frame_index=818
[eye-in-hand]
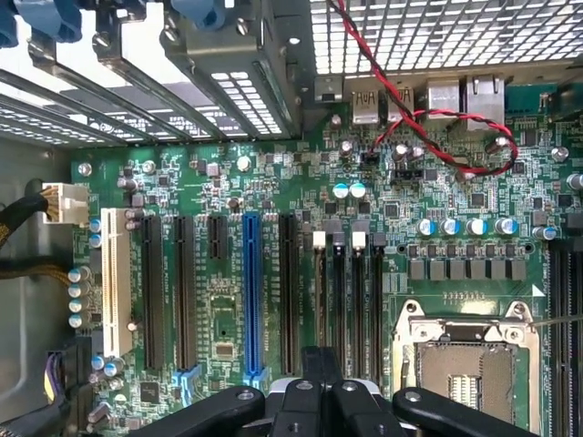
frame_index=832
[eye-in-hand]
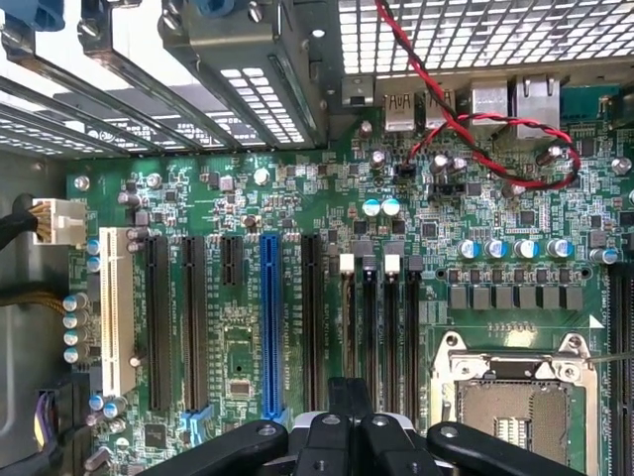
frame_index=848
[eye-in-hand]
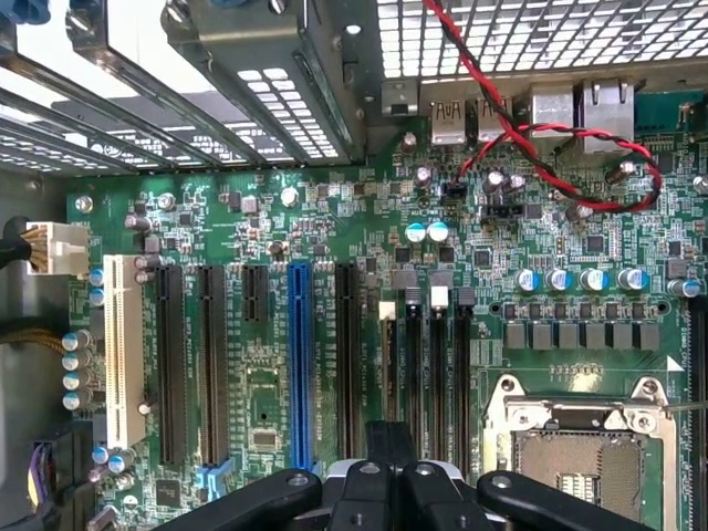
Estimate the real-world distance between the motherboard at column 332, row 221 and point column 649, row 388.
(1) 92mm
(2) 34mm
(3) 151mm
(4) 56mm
(3)
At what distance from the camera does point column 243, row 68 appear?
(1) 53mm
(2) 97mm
(2)
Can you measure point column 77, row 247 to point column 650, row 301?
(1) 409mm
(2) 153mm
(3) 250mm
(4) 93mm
(3)
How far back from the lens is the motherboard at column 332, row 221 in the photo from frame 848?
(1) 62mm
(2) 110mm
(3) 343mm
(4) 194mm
(4)
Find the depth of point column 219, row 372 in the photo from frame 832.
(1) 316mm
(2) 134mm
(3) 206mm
(3)
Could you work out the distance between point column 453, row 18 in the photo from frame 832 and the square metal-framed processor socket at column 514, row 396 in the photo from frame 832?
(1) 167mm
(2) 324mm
(1)
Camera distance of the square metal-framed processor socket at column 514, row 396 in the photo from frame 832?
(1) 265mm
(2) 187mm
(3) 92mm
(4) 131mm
(2)
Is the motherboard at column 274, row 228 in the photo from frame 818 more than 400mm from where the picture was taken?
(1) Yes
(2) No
(2)
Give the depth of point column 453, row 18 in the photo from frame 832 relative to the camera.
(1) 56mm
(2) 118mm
(2)
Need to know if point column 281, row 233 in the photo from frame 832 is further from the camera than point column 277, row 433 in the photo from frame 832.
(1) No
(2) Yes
(2)
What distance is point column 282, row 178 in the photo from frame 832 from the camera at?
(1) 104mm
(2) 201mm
(2)
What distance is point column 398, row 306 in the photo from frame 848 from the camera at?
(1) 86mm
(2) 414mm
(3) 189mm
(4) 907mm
(3)
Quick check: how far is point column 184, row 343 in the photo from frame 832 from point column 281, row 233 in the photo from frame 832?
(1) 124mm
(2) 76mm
(2)
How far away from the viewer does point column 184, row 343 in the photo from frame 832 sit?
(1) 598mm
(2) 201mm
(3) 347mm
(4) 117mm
(2)
